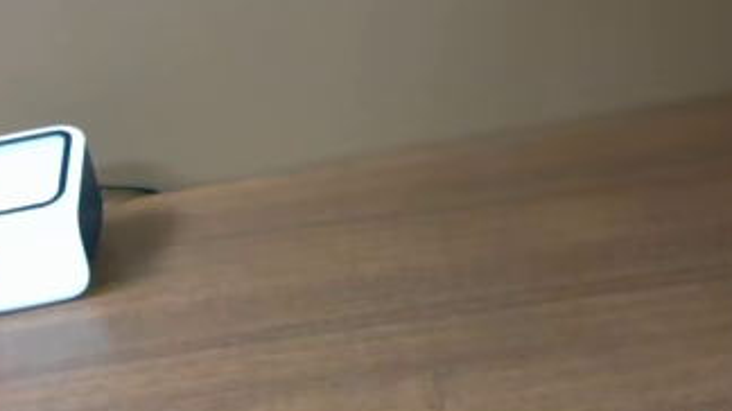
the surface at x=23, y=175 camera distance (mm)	503
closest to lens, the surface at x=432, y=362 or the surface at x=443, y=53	surface at x=432, y=362
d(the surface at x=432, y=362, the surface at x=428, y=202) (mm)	180
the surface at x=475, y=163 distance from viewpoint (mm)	602
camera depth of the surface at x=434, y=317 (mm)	428
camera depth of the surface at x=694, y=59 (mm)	646
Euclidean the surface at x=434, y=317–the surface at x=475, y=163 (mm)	205
